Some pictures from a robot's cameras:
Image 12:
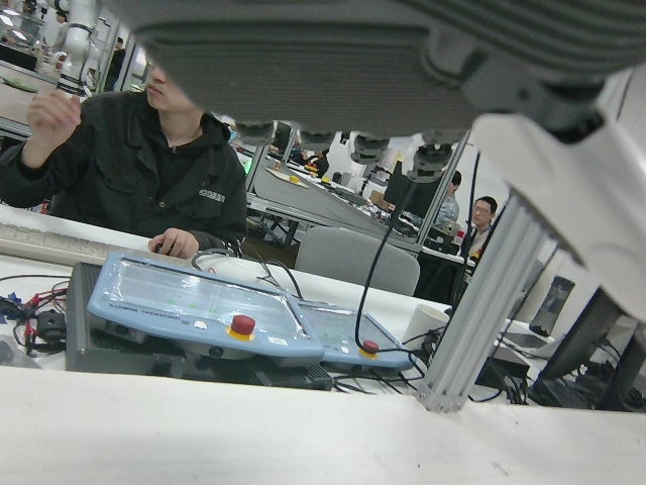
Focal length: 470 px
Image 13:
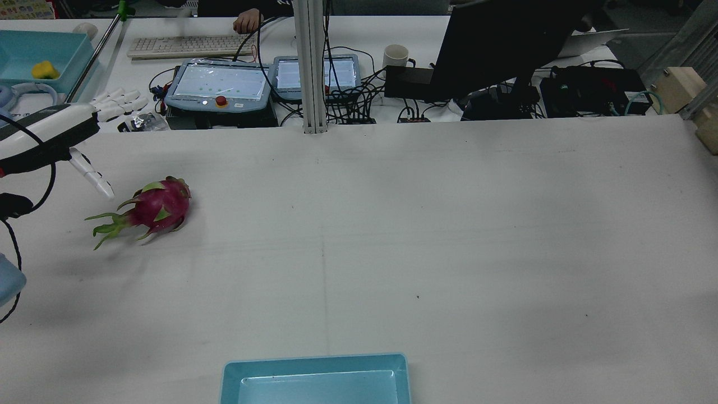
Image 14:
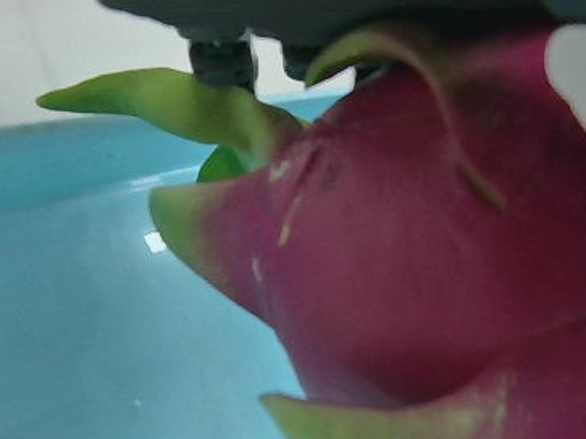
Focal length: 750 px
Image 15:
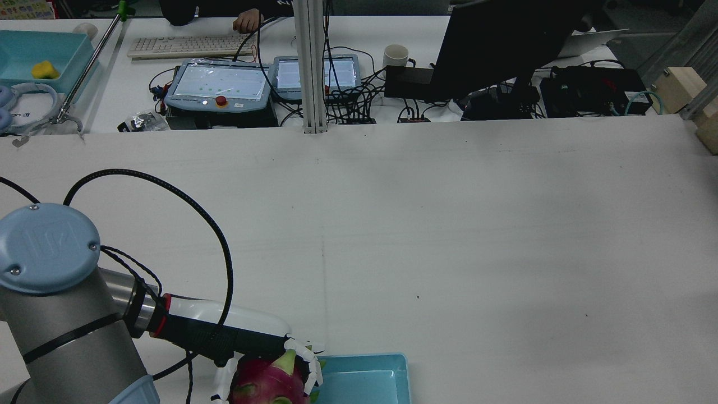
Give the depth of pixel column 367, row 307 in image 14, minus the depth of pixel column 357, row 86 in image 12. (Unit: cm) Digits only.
3
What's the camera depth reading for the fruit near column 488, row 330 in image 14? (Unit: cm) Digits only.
11
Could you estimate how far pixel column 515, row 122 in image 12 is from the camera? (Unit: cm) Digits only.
9
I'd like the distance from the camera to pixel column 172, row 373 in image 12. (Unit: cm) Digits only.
54
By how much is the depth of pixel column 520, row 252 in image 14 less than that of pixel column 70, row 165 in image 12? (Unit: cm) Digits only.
97
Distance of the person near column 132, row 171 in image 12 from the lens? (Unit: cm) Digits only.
116
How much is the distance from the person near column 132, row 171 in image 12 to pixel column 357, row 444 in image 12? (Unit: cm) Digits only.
93
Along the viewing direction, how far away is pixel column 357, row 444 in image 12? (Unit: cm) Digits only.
48
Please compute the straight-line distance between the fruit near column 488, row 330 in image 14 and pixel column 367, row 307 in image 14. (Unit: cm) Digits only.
2
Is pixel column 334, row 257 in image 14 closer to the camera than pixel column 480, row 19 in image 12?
Nope.
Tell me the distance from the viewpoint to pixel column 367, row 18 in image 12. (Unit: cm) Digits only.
8
